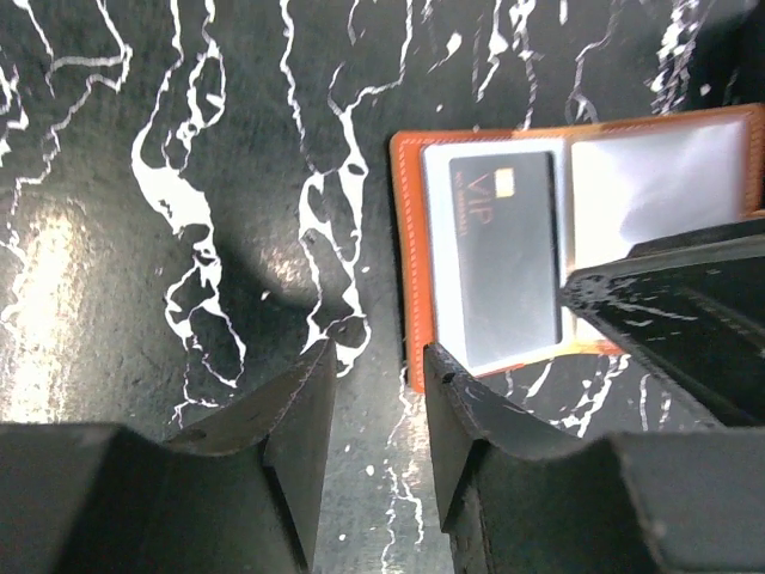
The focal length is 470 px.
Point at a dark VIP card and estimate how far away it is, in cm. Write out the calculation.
Pixel: (503, 191)
Edge pixels: (500, 156), (516, 355)
Size in pixels = √((516 - 500)² + (355 - 156)²) = 200 px
Actual size ≈ 8.4 cm
Distance from the camera = focal length × actual size / size in pixels = 470 × 8.4 / 200 = 19.7 cm
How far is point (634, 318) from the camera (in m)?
0.135
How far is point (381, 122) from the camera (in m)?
0.176
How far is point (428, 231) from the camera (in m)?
0.179
